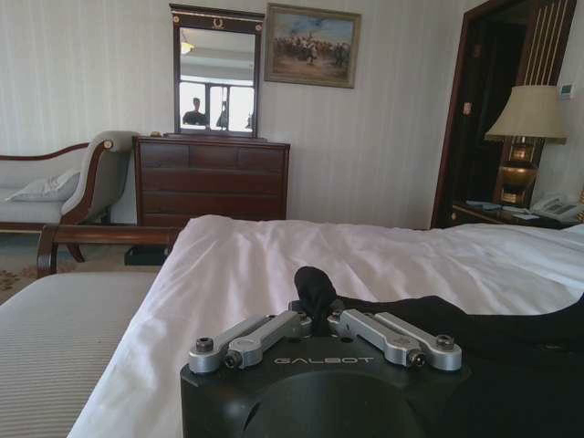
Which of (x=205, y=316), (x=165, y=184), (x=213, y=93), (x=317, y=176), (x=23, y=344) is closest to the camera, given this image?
(x=205, y=316)

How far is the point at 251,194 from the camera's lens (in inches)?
110.93

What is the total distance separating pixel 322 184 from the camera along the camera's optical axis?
11.104 feet

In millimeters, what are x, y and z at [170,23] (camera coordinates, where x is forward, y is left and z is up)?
(2841, 979, 1596)

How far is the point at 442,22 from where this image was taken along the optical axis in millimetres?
3166

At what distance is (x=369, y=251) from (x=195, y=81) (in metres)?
2.452

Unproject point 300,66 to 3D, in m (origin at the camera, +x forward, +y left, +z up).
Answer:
(3.085, -0.062, 1.356)

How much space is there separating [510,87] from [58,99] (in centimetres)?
377.3

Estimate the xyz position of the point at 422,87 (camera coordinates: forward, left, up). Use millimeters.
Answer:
(3285, -1177, 1255)

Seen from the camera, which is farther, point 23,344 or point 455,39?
point 455,39

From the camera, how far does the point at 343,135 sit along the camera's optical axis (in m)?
3.301

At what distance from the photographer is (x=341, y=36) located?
10.090 feet

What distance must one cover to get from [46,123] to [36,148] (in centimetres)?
21.6

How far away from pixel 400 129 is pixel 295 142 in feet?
3.270

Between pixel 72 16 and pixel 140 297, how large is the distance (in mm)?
2710

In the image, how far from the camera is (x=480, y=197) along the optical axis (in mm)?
3389

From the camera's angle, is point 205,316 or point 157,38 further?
point 157,38

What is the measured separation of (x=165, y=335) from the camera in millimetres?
578

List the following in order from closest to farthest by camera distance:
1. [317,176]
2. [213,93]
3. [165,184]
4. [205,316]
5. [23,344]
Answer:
[205,316]
[23,344]
[165,184]
[213,93]
[317,176]

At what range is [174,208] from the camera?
2743mm

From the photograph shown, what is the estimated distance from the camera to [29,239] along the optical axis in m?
2.781

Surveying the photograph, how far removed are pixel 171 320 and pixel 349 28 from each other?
10.300 ft
